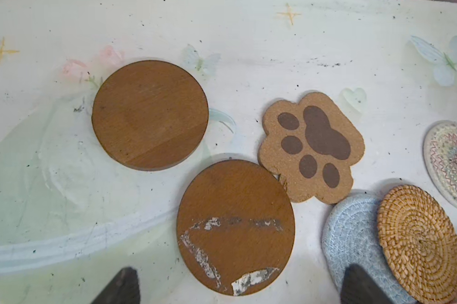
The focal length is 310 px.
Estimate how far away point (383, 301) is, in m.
0.079
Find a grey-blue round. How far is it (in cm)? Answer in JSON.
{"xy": [352, 240], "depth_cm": 30.7}
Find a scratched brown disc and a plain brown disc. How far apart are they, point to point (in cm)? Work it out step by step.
Scratched brown disc: at (235, 225), depth ≈ 28.0 cm
Plain brown disc: at (150, 115), depth ≈ 30.3 cm
Gap in the image plane ≈ 12.4 cm
Depth gap = 30.3 - 28.0 = 2.3 cm
Total distance = √(gap in the image plane² + depth gap²) = √(12.4² + 2.3²) = 12.6 cm
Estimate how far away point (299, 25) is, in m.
0.418
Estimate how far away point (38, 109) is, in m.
0.290
